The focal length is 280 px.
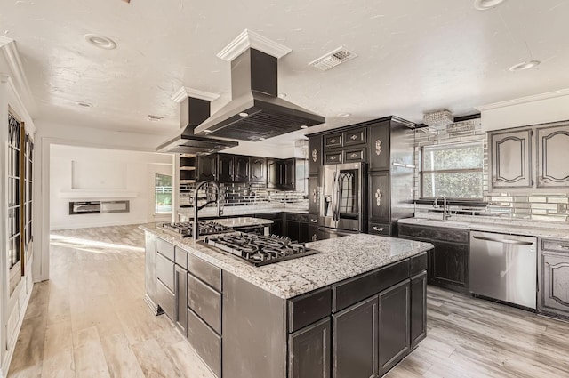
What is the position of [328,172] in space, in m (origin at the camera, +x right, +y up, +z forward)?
(0.76, 0.28, 4.79)

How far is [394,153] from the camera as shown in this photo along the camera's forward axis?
14.0ft

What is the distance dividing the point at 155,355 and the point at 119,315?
102 cm

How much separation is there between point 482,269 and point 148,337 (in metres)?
3.79

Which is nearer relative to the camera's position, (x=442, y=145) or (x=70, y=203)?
(x=442, y=145)

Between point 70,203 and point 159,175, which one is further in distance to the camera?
point 159,175

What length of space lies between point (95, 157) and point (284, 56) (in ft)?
31.1

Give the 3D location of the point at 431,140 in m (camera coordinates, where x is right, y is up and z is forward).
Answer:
(2.39, 0.78, 4.48)

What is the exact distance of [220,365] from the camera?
72.2 inches

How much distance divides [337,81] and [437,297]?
9.65 ft

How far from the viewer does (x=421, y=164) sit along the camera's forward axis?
4.67 m

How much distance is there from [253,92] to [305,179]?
16.8 ft

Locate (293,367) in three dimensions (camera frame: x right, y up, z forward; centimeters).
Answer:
(4, -84, 130)

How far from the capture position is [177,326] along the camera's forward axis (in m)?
2.49

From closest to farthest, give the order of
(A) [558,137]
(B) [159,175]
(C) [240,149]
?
(A) [558,137] → (C) [240,149] → (B) [159,175]

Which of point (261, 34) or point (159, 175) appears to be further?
point (159, 175)

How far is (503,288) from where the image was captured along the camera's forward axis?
3227 millimetres

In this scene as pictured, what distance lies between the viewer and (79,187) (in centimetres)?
914

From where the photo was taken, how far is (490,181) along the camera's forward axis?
3.48 metres

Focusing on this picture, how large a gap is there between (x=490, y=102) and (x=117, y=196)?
34.5ft

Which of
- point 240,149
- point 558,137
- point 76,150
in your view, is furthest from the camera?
point 76,150

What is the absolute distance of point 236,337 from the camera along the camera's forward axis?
1654 mm

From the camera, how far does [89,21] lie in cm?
176
